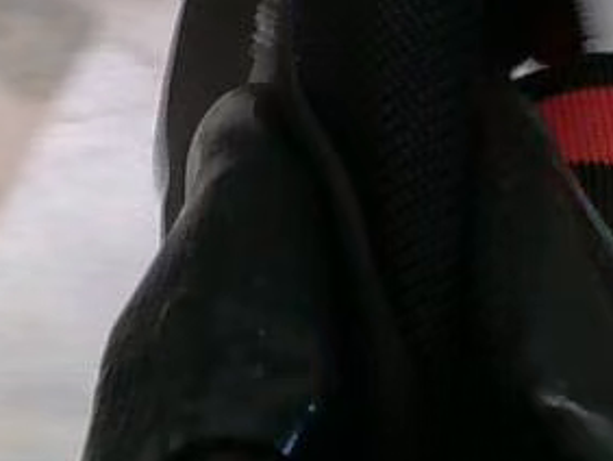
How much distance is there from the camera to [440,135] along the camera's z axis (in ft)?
0.211

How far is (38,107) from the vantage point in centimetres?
76.3

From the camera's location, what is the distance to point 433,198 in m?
0.064

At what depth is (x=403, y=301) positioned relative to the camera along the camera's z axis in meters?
0.062

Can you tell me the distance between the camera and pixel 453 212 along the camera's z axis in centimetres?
6.4

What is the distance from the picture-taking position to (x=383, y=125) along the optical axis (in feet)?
0.212

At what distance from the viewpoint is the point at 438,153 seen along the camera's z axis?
64 millimetres

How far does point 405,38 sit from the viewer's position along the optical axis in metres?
0.065
